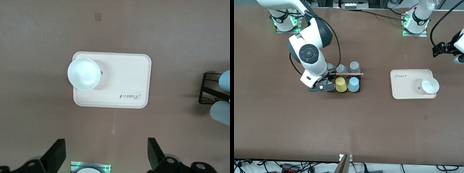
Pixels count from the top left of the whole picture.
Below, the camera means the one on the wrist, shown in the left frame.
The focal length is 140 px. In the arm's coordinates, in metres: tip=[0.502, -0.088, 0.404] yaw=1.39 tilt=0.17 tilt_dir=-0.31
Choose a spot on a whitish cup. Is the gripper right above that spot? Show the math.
Whitish cup: at (83, 74)
Spot straight below the gripper: (115, 77)
Error right in the picture ~ -0.122 m
Error up in the picture ~ 0.019 m
Picture right, in the arm's axes = (cos(yaw), sin(yaw)) = (cos(1.39), sin(1.39)) = (0.180, 0.984)
Picture up, in the arm's axes = (-sin(yaw), cos(yaw)) = (-0.984, 0.180)
Move = error right * picture right + error up * picture up = -0.122 * (0.180, 0.984) + 0.019 * (-0.984, 0.180) = (-0.041, -0.117) m
Target = tip + move = (0.502, -0.088) + (-0.041, -0.117) = (0.461, -0.205) m
Length of the move = sqrt((-0.041)**2 + (-0.117)**2) = 0.124 m
Lined up (within 0.02 m)? 0.124 >= 0.02, so no
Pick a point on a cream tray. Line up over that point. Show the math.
Cream tray: at (122, 77)
Spot straight below the gripper: (115, 77)
Error right in the picture ~ 0.027 m
Error up in the picture ~ 0.001 m
Picture right, in the arm's axes = (cos(yaw), sin(yaw)) = (cos(1.39), sin(1.39)) = (0.180, 0.984)
Picture up, in the arm's axes = (-sin(yaw), cos(yaw)) = (-0.984, 0.180)
Move = error right * picture right + error up * picture up = 0.027 * (0.180, 0.984) + 0.001 * (-0.984, 0.180) = (0.004, 0.027) m
Target = tip + move = (0.502, -0.088) + (0.004, 0.027) = (0.506, -0.061) m
Length of the move = sqrt(0.004**2 + 0.027**2) = 0.027 m
Lined up to begin with (within 0.02 m)? 0.027 >= 0.02, so no
